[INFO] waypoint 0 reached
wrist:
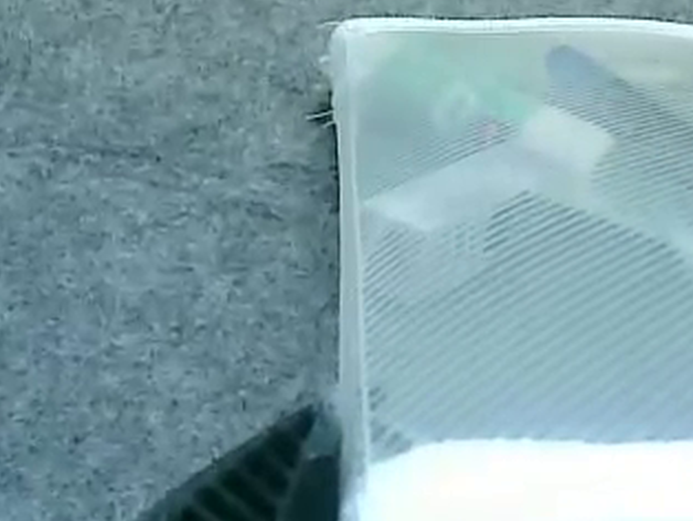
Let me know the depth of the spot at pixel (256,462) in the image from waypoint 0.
about 0.117 m
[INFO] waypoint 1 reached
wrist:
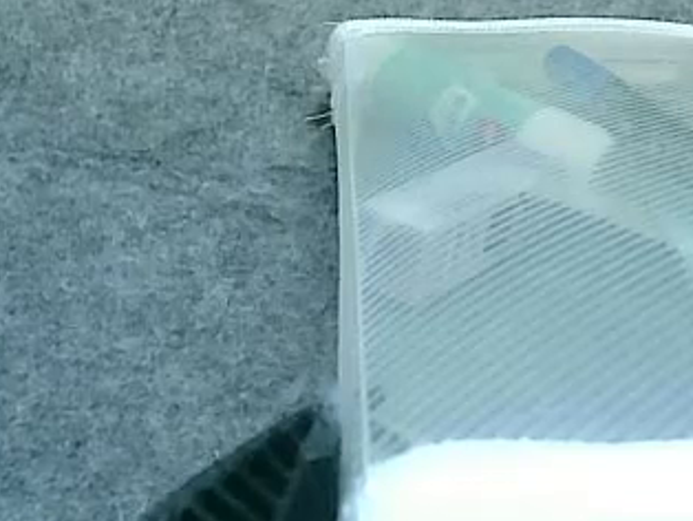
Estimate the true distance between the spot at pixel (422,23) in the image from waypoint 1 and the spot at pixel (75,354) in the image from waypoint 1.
about 0.133 m
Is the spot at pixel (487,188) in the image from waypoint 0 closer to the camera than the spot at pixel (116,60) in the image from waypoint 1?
yes
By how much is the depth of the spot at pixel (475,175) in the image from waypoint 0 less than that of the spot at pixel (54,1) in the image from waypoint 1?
0.044 m
